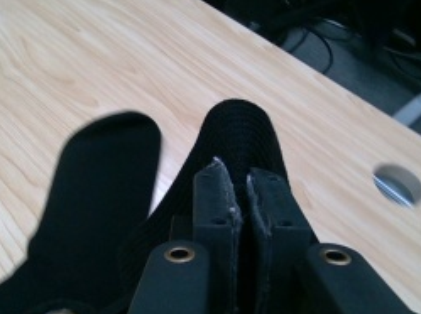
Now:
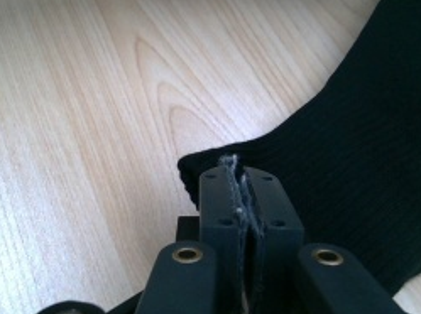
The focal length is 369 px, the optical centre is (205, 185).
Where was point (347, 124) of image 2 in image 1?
[7, 295]
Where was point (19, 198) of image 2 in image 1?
out of view
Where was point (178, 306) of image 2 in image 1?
on the gripper
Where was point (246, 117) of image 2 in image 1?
out of view
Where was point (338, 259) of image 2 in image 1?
on the gripper
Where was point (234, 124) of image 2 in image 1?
out of view
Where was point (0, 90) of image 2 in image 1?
out of view
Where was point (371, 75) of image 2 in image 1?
[33, 244]
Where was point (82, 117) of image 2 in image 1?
out of view
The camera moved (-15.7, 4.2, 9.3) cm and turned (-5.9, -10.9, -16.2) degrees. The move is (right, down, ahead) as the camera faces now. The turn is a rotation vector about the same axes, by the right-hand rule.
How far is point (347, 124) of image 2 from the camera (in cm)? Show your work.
Match in image 1: (7, 295)
Lens distortion: small
Without the rotation = (7, 295) rotated by (5.9, 10.9, 16.2) degrees = (77, 204)
Shift in x = 77 - 347 = -270 px
Pixels from centre = 77 - 205 = -128 px
Depth = (focal length * move right - pixels from centre * move ahead) / shift = (369 * (-15.7) - (-128) * 9.3) / (-270) = (-5793.3 - (-1190.4)) / (-270) = -4602.9 / (-270) = 17.0 cm
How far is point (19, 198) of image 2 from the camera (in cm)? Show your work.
Match in image 1: out of view, so can't triangulate
Estimated depth ≈ 13.7 cm
